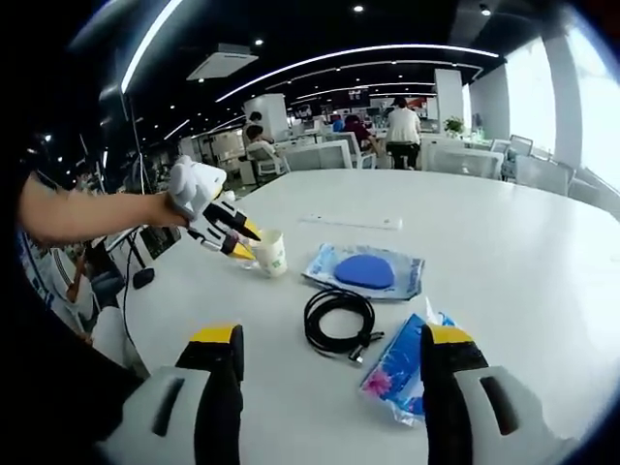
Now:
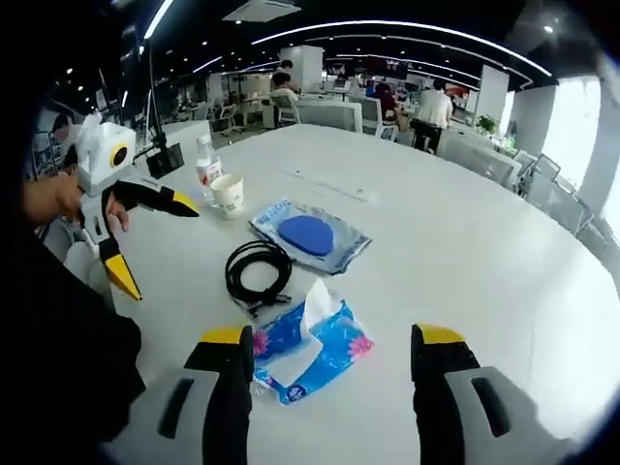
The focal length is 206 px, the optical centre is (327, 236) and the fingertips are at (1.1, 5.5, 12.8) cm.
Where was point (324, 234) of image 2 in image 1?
[381, 267]
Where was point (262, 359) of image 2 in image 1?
[396, 393]
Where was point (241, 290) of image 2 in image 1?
[330, 341]
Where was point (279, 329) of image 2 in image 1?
[395, 364]
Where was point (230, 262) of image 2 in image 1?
[305, 318]
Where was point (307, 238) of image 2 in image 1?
[368, 275]
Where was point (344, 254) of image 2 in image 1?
[409, 278]
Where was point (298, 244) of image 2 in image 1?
[361, 283]
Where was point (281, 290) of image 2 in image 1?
[371, 329]
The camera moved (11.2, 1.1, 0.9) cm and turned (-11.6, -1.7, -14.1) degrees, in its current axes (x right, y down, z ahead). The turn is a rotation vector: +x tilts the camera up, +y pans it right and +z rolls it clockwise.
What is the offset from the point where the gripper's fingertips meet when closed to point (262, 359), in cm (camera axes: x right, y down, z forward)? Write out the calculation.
In image 1: (396, 393)
Lens distortion: too large to triangulate
Estimated depth ≈ 19.6 cm
Right of the camera ≈ -7.5 cm
Down from the camera ≈ 14.1 cm
Offset = (right, down, depth) − fingertips = (-7.5, 14.1, 19.6) − (1.1, 5.5, 12.8) = (-8.6, 8.6, 6.8) cm
Between the fingers? no
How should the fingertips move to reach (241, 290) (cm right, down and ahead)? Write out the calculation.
In image 1: (330, 341)
Lens distortion: too large to triangulate
Estimated depth ≈ 27.4 cm
Right of the camera ≈ -12.5 cm
Down from the camera ≈ 7.8 cm
Offset = (right, down, depth) − fingertips = (-12.5, 7.8, 27.4) − (1.1, 5.5, 12.8) = (-13.6, 2.3, 14.6) cm
Between the fingers? no
